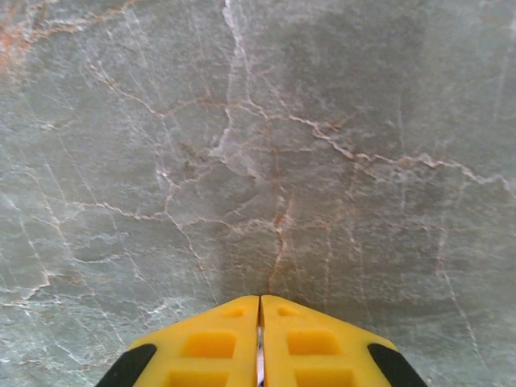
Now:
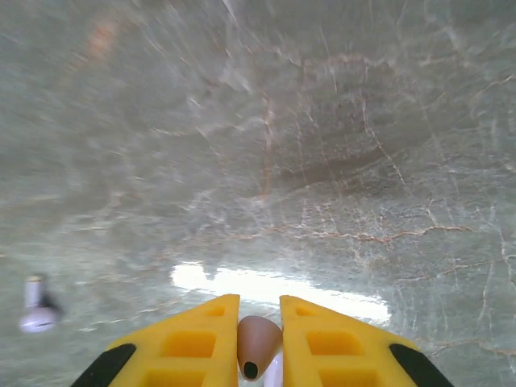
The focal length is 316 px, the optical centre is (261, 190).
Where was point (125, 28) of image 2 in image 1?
[50, 36]
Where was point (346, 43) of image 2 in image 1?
[438, 137]
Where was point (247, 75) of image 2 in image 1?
[257, 154]
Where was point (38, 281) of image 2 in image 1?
out of view
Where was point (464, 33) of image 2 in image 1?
out of view
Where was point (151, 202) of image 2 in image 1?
[97, 293]
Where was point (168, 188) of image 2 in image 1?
[122, 282]
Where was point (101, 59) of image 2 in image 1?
[13, 79]
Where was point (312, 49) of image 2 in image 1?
[376, 135]
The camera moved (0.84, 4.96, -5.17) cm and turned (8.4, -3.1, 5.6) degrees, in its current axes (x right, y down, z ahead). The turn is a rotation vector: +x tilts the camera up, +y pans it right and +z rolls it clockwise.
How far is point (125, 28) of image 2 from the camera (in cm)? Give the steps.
In image 1: (50, 36)
Lens distortion: small
Corrected for the turn = (50, 36) rotated by (-8.4, 3.1, -5.6) degrees = (73, 112)
Shift in y = 112 - 28 = 84 px
Pixels from centre = 112 - 190 = -78 px
Depth = (focal length * move down - pixels from centre * move ahead) / shift = (316 * 4.96 - (-78) * (-5.17)) / 84 = (1567.36 - 403.26) / 84 = 1164.1 / 84 = 13.9 cm
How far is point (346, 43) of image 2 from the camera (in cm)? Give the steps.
In image 1: (438, 137)
Lens distortion: small
Corrected for the turn = (438, 137) rotated by (-8.4, 3.1, -5.6) degrees = (454, 165)
Shift in y = 165 - 43 = 122 px
Pixels from centre = 165 - 190 = -25 px
Depth = (focal length * move down - pixels from centre * move ahead) / shift = (316 * 4.96 - (-25) * (-5.17)) / 122 = (1567.36 - 129.25) / 122 = 1438.11 / 122 = 11.8 cm
